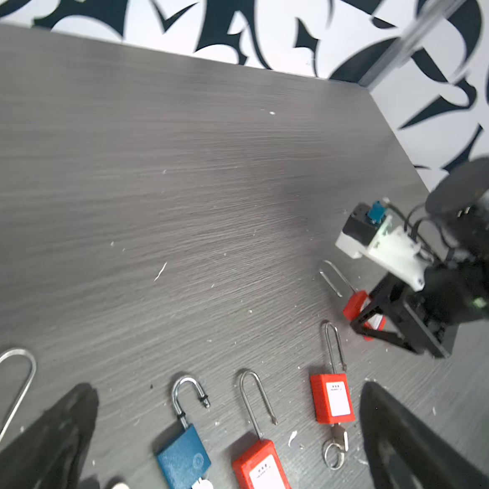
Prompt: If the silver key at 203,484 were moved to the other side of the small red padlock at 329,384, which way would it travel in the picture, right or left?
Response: right

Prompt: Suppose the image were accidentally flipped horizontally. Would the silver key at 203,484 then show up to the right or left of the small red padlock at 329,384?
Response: right

